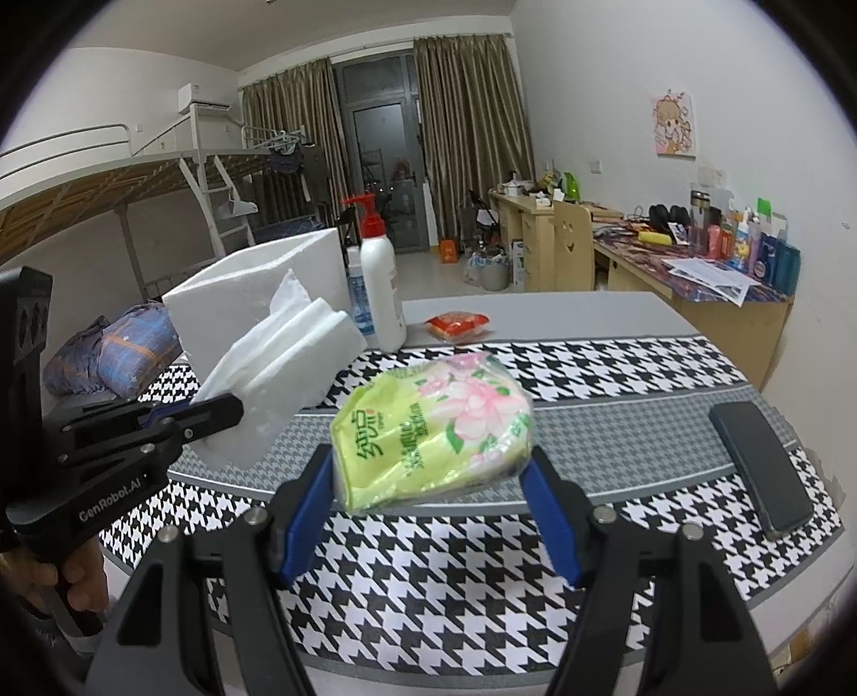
Measured across, the green flowered tissue pack at 433,429 comes to 7.1 cm.
Comparing the foam box at 224,300 with the small red packet at 453,327, the nearer to the camera is the foam box.
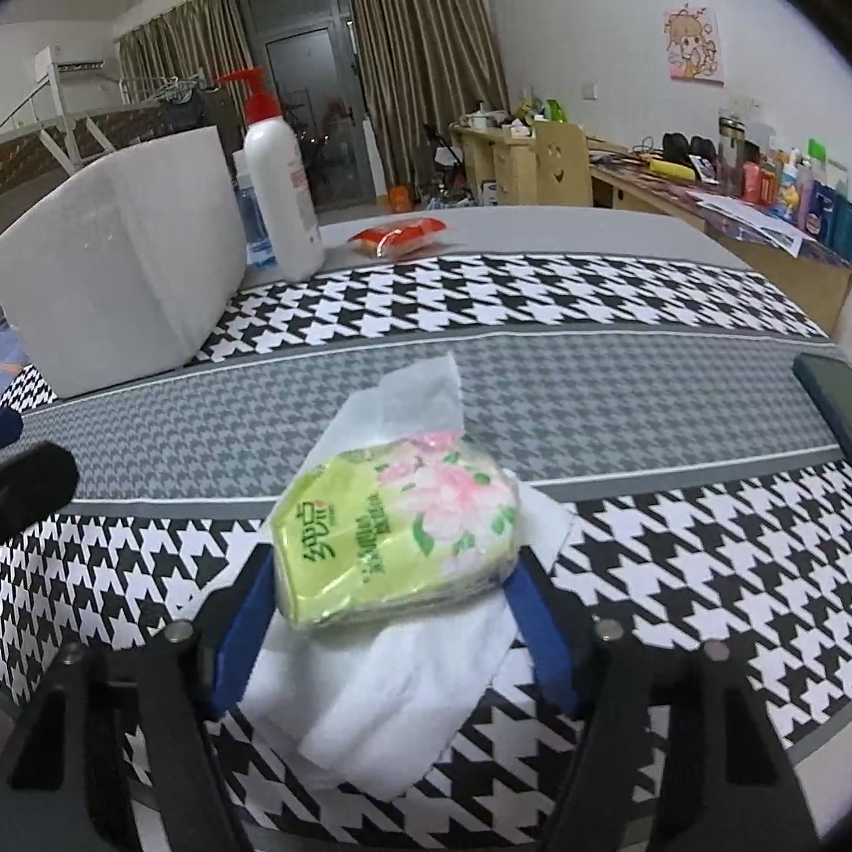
Measured across, the green floral tissue pack at 383,531 comes to 7.0 cm.
Comparing the smaller bottle at 259,246 with the green floral tissue pack at 383,531, the nearer to the camera is the green floral tissue pack.
